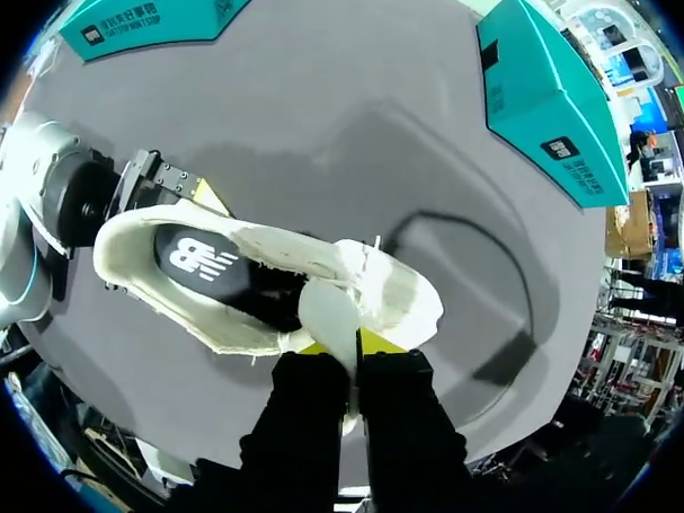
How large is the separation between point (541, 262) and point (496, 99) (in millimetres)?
272

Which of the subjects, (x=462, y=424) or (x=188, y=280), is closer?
(x=188, y=280)

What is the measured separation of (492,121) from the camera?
246mm

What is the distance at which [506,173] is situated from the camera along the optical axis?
271mm

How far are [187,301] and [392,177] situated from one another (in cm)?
23.0

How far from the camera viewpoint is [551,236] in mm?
302

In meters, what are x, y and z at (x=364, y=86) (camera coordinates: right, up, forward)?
(0.024, 0.197, 0.225)

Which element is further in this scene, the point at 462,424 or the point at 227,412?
the point at 462,424

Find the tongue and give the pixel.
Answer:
(328, 310)

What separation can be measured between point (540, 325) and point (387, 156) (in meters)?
0.40

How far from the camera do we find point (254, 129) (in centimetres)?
20.8

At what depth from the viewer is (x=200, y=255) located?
0.17 metres

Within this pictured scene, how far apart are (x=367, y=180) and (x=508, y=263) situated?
0.23 m

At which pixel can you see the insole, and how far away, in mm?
(200, 256), 172 mm

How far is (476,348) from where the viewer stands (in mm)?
280

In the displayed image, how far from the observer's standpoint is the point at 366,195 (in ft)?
0.77

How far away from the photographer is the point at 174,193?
173 mm

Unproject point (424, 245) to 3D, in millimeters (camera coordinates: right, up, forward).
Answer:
(90, 12, 252)

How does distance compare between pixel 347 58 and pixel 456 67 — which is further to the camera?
pixel 456 67
